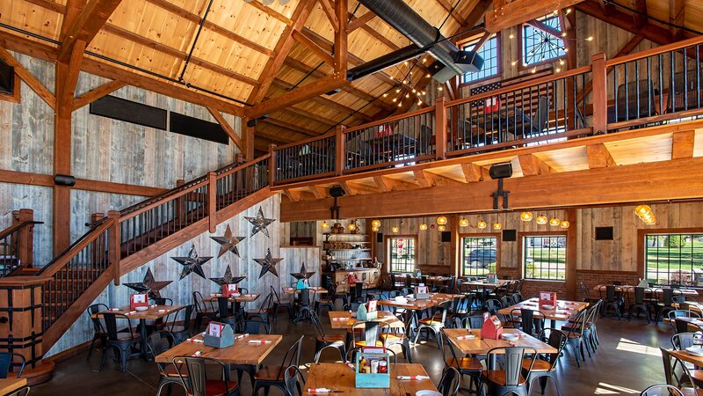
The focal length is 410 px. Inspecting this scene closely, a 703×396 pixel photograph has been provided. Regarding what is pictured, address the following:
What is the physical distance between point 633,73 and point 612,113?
130 inches

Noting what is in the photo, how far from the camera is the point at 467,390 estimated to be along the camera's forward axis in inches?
203

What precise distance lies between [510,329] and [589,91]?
8629mm

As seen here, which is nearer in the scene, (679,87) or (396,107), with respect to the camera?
(679,87)

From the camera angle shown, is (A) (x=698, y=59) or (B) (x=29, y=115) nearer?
(A) (x=698, y=59)

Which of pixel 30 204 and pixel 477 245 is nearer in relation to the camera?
pixel 30 204

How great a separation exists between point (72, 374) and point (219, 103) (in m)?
7.31

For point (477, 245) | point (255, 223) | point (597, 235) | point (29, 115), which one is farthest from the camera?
point (477, 245)

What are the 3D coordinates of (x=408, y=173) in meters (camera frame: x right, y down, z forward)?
(1.09, -0.46, 7.95)

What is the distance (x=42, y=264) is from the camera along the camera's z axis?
7.94 meters

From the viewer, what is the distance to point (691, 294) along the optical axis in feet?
32.5

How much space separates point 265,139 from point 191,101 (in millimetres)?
5193

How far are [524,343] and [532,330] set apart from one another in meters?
2.24

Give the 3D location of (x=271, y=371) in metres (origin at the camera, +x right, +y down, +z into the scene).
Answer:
(-0.90, 1.95, 4.65)

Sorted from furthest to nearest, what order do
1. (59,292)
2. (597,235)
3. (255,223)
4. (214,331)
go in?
(597,235) → (255,223) → (59,292) → (214,331)

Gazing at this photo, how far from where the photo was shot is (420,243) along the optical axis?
16156 millimetres

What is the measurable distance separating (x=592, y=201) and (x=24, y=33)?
1043 cm

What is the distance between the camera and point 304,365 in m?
6.27

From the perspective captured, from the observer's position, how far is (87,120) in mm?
8859

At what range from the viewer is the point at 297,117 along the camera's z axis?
14750 mm

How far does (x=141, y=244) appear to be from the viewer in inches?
337

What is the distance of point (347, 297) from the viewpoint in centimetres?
1004

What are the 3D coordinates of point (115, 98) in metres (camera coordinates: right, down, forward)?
(-5.31, -2.24, 9.30)
